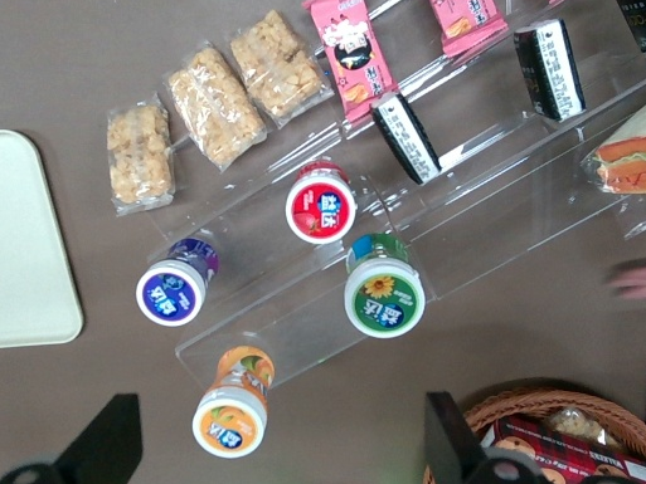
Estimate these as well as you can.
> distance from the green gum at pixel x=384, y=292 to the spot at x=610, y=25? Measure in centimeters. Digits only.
38.2
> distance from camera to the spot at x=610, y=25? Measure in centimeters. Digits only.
47.9
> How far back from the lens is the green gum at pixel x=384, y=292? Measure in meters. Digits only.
0.329
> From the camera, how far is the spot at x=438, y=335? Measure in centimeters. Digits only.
59.7
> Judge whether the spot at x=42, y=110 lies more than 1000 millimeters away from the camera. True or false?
false
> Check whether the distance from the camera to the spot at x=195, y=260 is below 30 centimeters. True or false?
false
